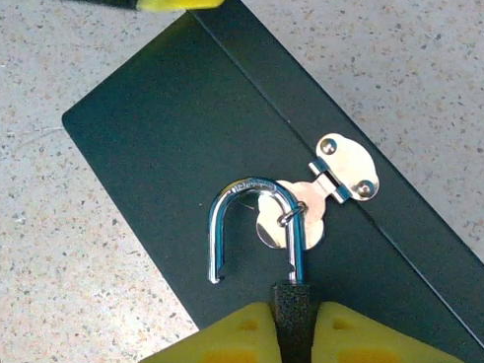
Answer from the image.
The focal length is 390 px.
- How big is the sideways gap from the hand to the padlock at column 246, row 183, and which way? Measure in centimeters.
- 1.4 centimetres left
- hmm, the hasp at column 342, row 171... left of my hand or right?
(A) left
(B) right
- (B) right
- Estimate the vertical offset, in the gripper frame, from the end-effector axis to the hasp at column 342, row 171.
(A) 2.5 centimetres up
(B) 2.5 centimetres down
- (A) 2.5 centimetres up
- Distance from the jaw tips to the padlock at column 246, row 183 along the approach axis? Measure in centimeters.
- 2.9 centimetres
